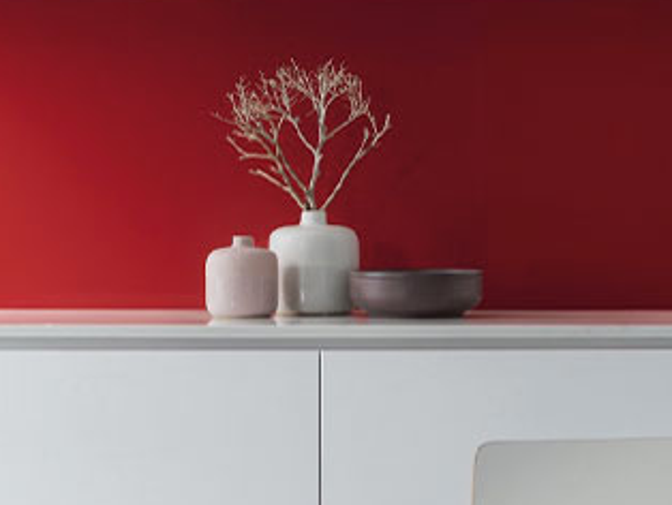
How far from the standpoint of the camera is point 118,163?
3.59m

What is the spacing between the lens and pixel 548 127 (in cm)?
358

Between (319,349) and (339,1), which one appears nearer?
(319,349)

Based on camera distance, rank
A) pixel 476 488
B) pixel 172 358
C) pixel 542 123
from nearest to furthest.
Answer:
pixel 476 488
pixel 172 358
pixel 542 123

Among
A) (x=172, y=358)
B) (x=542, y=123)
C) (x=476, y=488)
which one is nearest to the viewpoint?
(x=476, y=488)

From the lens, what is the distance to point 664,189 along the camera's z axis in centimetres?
359

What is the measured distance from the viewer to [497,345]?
304 cm

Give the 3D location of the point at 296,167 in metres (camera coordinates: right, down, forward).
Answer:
(-0.09, -0.19, 3.61)

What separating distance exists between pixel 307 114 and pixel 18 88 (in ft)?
2.18

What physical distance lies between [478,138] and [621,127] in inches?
12.6

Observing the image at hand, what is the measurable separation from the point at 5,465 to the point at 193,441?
1.21 ft

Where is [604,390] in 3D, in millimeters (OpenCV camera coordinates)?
(512, 263, 3043)

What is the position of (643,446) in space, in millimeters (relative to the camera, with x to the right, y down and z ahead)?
(424, 268, 2207)

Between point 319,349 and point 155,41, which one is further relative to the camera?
point 155,41

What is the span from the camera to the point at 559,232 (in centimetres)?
359

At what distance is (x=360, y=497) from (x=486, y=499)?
0.89 m

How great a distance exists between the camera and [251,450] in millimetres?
3032

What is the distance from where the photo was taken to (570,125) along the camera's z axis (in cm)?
358

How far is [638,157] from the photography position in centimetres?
358

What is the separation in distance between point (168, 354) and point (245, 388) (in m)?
0.16

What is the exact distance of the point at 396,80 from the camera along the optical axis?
11.8ft

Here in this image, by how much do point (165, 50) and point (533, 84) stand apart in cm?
84

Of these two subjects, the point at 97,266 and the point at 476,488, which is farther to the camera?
the point at 97,266
